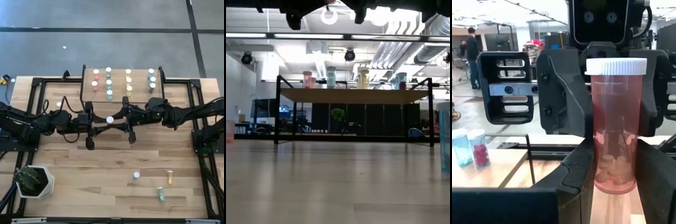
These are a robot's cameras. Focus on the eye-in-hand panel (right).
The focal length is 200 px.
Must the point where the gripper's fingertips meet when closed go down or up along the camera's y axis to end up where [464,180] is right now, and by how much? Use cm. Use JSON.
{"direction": "down", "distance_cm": 8.6}

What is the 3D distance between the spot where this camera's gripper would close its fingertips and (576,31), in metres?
0.110

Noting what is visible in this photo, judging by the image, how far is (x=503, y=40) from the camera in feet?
16.675

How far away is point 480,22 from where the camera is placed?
16.356 feet

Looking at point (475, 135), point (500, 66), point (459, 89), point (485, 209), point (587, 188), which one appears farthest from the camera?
point (459, 89)

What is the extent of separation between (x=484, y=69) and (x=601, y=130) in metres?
0.115

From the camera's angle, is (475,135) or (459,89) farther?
(459,89)

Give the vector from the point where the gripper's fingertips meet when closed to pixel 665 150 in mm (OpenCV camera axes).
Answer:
(264, 92, 440)

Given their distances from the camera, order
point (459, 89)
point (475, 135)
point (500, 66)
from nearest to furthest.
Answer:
point (500, 66) → point (475, 135) → point (459, 89)

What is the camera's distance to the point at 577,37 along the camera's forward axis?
0.170 m

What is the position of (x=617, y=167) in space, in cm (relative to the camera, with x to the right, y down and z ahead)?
(2.7, 2.8, 9.9)

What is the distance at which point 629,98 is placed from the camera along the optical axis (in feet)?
0.301

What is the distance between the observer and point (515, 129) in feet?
10.295

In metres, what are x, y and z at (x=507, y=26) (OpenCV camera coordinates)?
(-1.293, -2.012, 5.019)

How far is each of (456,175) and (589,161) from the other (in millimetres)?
341

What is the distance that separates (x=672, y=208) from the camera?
57 mm

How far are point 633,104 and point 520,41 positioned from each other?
5.389 m

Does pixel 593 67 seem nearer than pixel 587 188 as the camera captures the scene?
No

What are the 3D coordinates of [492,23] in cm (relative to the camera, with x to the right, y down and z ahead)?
(-161.4, -203.7, 499.3)

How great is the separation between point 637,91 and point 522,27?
17.638 ft

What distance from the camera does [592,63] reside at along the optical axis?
0.300ft

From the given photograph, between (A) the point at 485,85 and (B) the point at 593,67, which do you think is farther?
(A) the point at 485,85

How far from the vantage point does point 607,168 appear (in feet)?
0.332

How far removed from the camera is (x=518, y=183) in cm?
55.6

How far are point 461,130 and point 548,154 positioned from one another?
326mm

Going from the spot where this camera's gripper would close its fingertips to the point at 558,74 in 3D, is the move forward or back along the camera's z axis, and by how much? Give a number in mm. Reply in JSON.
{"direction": "forward", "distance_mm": 29}

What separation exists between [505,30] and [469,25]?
0.785 m
